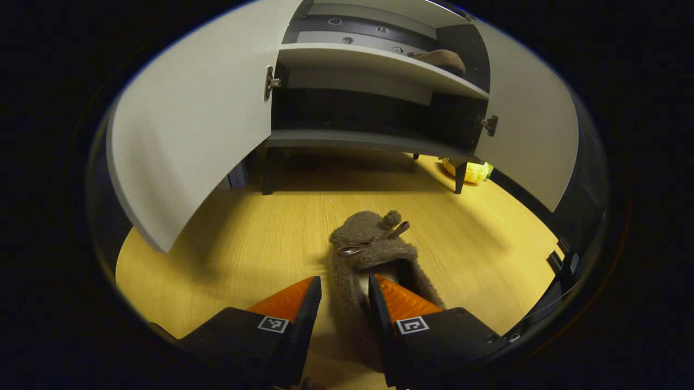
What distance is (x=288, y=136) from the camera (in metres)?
0.25

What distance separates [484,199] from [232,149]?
0.57m

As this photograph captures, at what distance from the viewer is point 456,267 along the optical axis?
0.20 meters

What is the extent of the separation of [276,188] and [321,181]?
96 mm

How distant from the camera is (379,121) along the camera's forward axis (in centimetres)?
49.2

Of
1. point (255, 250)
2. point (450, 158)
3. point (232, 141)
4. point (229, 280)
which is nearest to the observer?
point (232, 141)

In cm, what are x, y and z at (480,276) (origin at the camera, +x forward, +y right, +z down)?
(17.6, 20.2, 13.3)

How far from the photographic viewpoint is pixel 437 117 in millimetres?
450

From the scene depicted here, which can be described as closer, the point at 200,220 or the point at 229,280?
the point at 229,280

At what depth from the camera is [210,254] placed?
0.561ft

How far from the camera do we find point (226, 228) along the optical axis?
0.22m

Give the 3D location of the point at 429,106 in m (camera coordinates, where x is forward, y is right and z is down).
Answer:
(0.472, 0.289, -0.360)

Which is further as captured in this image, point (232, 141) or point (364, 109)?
point (364, 109)

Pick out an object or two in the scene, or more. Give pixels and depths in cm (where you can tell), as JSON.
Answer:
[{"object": "matching shoe", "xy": [439, 57]}, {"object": "brown fuzzy shoe", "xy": [374, 246]}, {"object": "yellow wooden floor", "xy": [259, 238], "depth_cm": 21.5}]

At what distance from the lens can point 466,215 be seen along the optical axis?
31.0 cm

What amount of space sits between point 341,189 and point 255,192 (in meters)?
0.17

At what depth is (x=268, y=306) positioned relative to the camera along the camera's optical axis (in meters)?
0.08

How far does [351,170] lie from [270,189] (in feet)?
0.68
